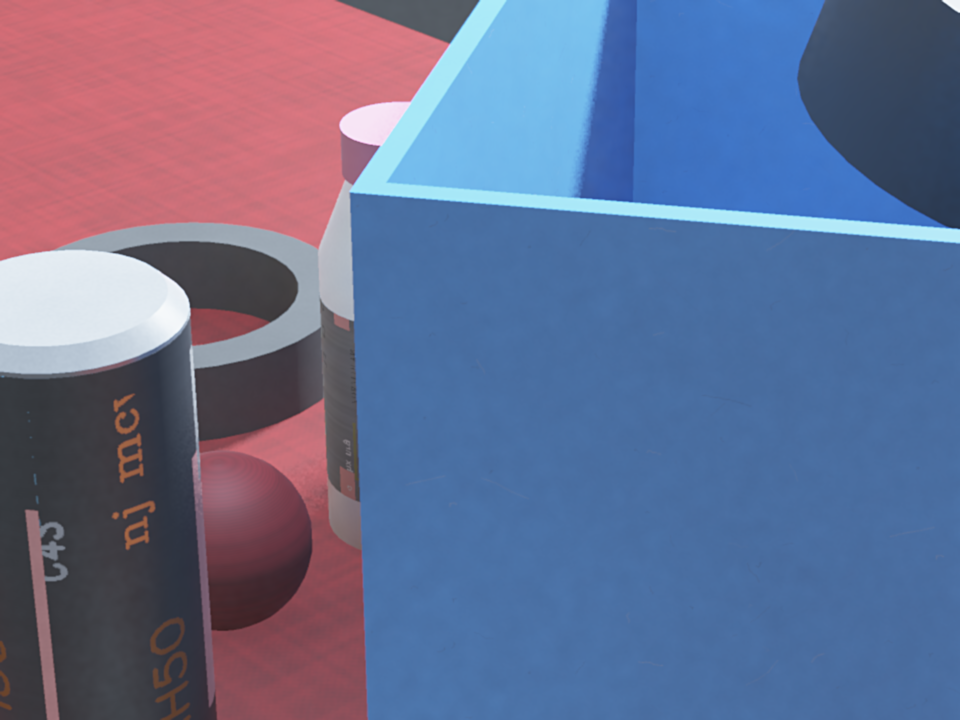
pixel (x=938, y=376) depth from viewpoint: 46.1 cm.
pixel (x=887, y=67) distance from viewpoint: 57.7 cm.
distance between pixel (x=938, y=376) and pixel (x=674, y=121): 31.7 cm.
pixel (x=124, y=366) distance from viewpoint: 49.8 cm.
distance camera to pixel (x=885, y=692): 49.4 cm.
pixel (x=312, y=467) depth from viewpoint: 72.3 cm.
closer one (pixel (x=674, y=121), pixel (x=922, y=199)): Pixel (x=922, y=199).
